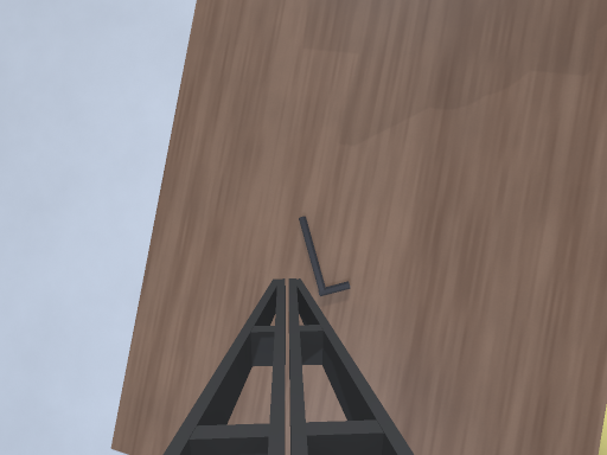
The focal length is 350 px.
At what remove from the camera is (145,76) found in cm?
24.4

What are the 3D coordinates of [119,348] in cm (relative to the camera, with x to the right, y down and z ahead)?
(-12.5, 8.2, 23.7)

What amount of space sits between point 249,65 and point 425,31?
11.1 centimetres

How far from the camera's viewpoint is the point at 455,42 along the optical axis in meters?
0.207

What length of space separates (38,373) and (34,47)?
239 millimetres

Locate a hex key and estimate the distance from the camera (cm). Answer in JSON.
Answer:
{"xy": [315, 263], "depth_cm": 21.1}

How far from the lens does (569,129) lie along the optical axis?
0.635 feet

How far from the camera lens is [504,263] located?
19.6 cm

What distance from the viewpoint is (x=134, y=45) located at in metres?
0.247

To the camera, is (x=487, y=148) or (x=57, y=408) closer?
(x=487, y=148)

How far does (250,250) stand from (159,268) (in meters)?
0.065

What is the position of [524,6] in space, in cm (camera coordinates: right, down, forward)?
(12.7, -12.7, 20.1)

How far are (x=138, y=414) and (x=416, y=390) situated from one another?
0.179 metres

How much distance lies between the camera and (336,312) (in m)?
0.212

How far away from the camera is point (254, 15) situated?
0.231 m

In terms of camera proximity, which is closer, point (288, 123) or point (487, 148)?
point (487, 148)

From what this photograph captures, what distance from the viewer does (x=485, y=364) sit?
0.195 metres
